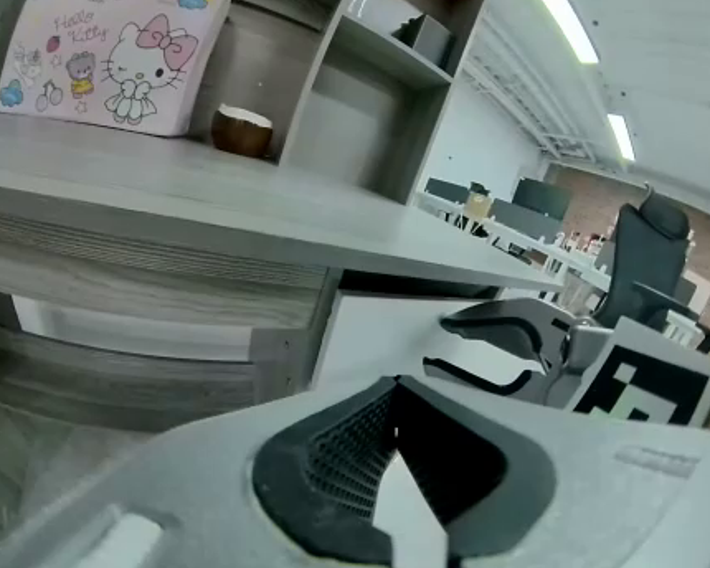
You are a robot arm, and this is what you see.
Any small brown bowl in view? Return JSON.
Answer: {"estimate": true}
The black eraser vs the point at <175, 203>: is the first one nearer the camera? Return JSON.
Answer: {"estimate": null}
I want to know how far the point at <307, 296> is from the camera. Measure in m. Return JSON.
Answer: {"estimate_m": 0.179}
